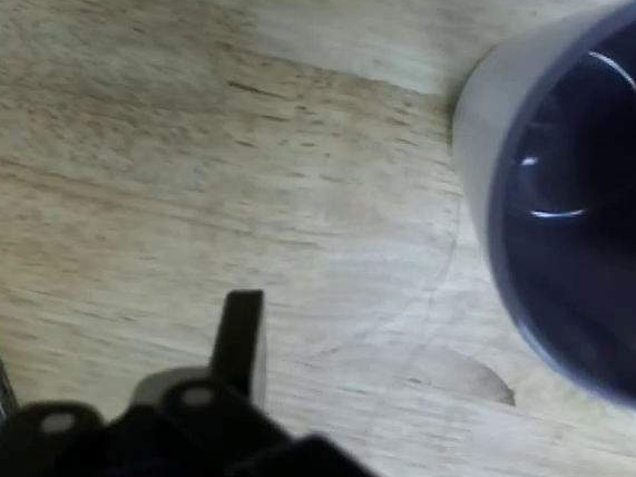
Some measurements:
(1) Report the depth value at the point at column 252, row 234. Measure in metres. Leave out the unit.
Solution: 0.288
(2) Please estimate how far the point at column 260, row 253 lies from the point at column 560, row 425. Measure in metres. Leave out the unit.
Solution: 0.127
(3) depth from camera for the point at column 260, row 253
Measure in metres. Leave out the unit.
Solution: 0.290
